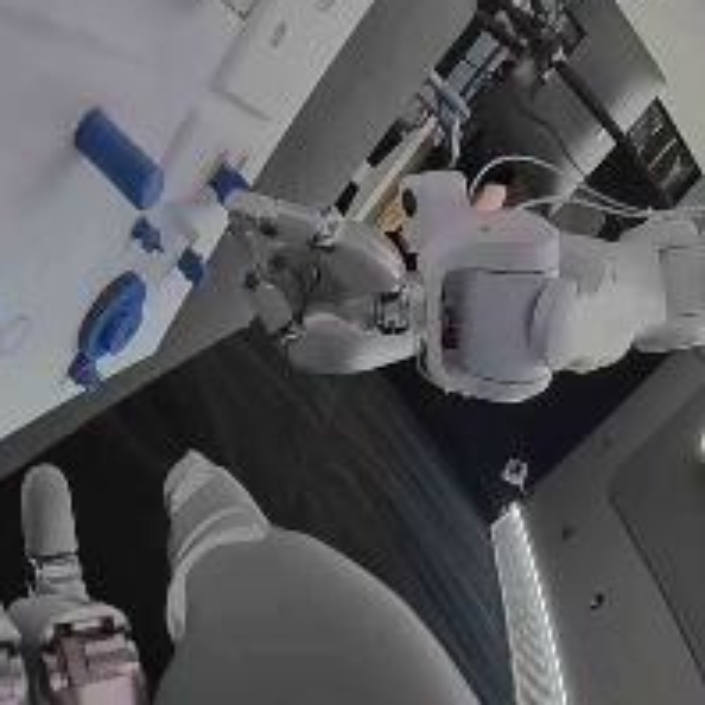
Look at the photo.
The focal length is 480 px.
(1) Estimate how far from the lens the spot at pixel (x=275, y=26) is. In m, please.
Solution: About 0.27 meters.
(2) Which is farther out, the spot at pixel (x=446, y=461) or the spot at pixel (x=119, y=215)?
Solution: The spot at pixel (x=446, y=461).
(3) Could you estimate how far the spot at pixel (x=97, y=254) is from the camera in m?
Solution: About 0.26 meters.
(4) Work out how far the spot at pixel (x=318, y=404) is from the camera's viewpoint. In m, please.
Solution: About 1.94 meters.
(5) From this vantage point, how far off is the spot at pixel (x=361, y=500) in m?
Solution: About 1.83 meters.
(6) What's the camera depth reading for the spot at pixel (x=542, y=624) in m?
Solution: About 2.16 meters.
